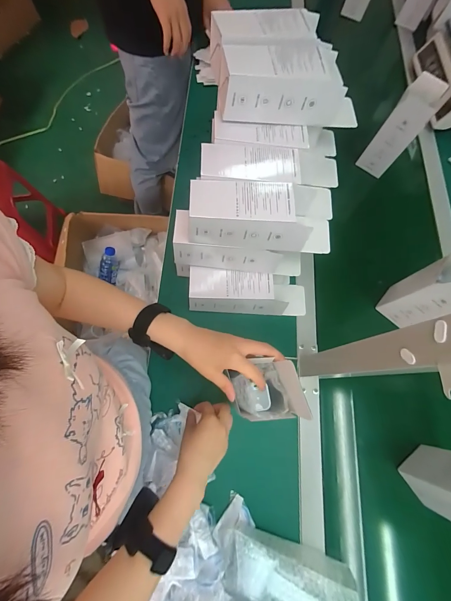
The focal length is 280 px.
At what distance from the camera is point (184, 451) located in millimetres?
396

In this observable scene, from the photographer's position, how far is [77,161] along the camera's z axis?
1.564 meters

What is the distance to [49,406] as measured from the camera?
0.198 m

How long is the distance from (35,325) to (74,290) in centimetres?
17.0

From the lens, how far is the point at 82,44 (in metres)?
1.722

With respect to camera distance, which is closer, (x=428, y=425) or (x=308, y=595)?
(x=308, y=595)

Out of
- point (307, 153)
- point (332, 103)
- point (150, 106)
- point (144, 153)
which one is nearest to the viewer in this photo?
point (332, 103)

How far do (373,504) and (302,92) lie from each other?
1219mm

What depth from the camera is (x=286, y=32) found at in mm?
438

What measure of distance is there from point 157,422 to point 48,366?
345 mm

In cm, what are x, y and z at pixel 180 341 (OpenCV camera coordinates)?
(-6.0, 5.3, 36.3)

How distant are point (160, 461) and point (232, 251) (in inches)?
15.10

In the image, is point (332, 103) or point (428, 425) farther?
point (428, 425)

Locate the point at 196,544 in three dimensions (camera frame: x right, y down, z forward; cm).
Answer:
(-4.4, 36.0, 41.8)

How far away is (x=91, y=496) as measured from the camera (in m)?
0.230

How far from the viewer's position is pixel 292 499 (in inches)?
21.53

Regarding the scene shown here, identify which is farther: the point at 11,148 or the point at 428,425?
the point at 11,148

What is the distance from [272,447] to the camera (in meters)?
0.653

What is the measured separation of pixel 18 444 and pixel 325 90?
0.573m

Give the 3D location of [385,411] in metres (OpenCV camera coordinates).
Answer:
(0.448, 0.308, 0.799)

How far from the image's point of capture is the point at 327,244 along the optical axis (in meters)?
0.494

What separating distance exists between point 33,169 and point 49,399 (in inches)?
71.92

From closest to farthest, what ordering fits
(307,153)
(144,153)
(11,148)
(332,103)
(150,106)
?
(332,103)
(307,153)
(150,106)
(144,153)
(11,148)
